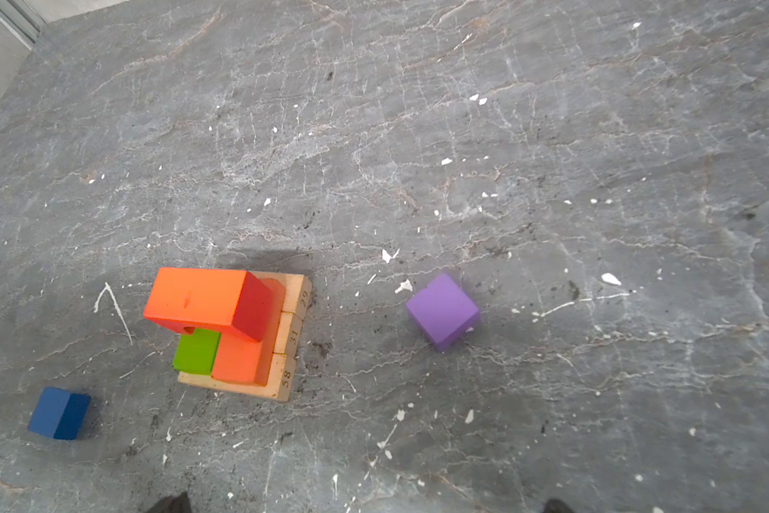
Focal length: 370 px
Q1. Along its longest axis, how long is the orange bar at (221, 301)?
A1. 6.9 centimetres.

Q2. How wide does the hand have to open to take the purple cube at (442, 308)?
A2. 3.0 centimetres.

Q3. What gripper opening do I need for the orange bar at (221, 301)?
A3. 3.1 centimetres.

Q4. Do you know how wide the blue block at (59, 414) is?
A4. 3.3 centimetres.

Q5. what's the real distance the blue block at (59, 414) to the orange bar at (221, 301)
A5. 16.6 centimetres.

